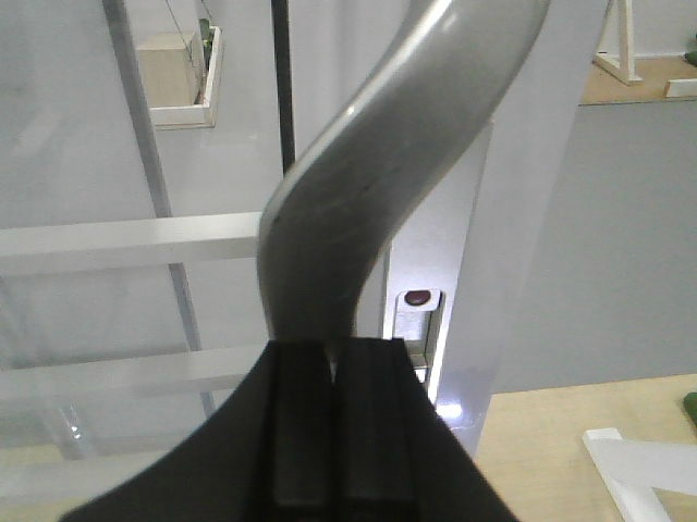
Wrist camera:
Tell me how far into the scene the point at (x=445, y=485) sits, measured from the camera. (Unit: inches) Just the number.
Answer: 2.8
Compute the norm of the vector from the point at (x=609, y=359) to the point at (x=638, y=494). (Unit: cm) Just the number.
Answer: 37.6
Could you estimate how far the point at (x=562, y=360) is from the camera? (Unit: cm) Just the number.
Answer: 132.9
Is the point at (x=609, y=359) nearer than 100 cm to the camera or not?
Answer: No.
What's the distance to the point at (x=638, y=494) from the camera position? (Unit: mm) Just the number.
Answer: 1023
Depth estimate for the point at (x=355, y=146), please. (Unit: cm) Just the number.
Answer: 9.0
